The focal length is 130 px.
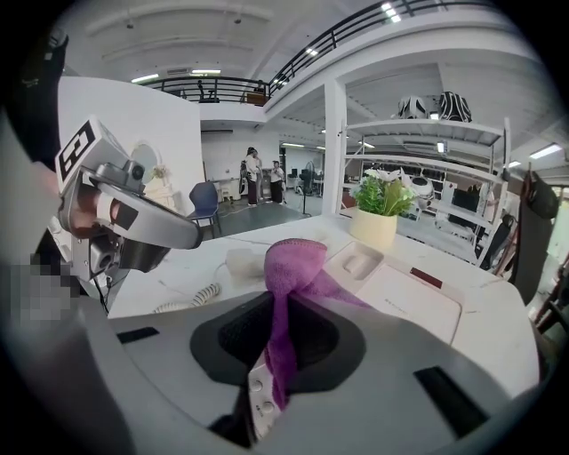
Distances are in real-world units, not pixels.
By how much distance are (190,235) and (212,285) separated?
102 millimetres

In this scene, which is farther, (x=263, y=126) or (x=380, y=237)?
(x=263, y=126)

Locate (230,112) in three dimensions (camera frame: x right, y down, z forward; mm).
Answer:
(-1344, -2940, 2766)

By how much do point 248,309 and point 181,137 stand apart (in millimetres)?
2438

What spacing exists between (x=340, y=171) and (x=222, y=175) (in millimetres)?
3687

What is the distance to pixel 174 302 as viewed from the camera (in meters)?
0.15

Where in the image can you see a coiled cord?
(206, 293)

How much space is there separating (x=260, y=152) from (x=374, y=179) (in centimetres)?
491.8

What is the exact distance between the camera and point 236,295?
176mm

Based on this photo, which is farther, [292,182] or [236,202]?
[292,182]

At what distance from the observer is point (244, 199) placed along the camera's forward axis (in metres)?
4.82

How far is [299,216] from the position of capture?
3.10 meters

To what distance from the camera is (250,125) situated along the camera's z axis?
3.62m

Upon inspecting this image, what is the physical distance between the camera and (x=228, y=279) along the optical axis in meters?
0.21

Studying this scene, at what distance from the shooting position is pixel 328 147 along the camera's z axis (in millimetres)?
1810

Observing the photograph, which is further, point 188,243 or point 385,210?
point 385,210

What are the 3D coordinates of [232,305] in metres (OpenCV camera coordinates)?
(-0.030, 0.049, 0.072)

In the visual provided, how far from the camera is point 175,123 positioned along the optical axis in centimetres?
134.9
